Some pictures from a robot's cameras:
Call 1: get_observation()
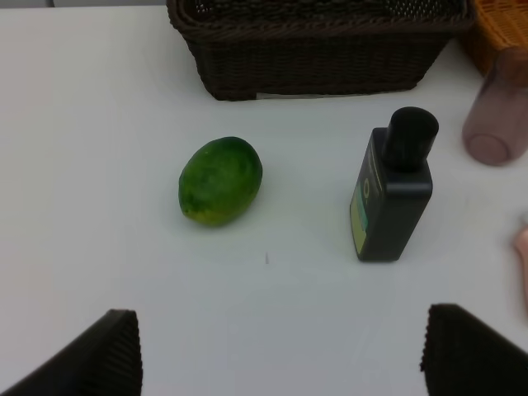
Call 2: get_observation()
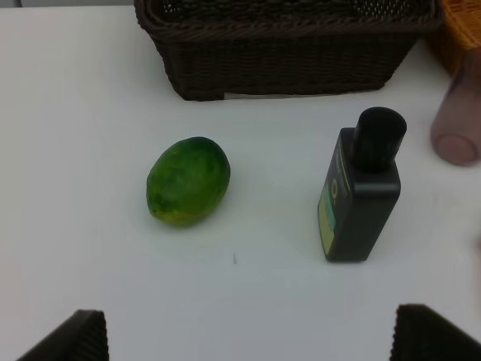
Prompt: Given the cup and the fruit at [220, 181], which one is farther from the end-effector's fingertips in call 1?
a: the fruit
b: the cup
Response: b

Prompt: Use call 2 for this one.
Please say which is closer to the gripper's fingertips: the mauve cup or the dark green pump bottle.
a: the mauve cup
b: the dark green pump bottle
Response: b

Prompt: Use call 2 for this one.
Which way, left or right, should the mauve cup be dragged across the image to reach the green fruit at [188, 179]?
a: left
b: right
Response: a

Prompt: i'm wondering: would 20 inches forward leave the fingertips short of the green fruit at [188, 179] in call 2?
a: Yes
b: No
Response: b

